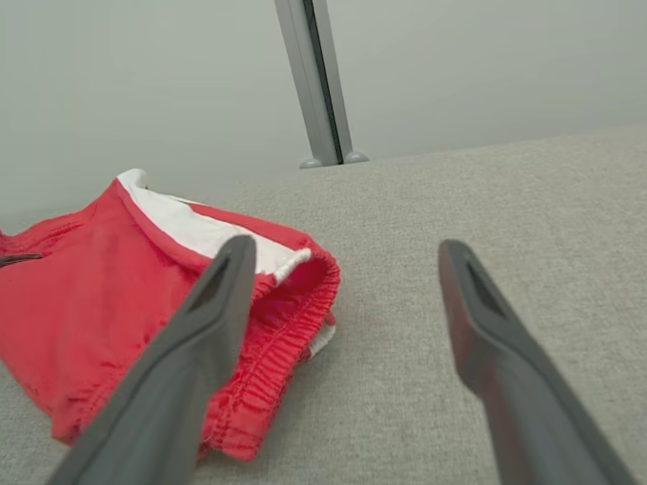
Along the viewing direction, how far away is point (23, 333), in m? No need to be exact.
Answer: Approximately 0.24 meters
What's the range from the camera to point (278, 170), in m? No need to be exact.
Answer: Approximately 0.73 meters
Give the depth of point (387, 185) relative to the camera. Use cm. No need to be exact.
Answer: Approximately 35 centimeters
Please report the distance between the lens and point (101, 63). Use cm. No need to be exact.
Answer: Approximately 67 centimeters
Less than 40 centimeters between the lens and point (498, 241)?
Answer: Yep
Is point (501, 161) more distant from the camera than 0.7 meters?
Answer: Nope
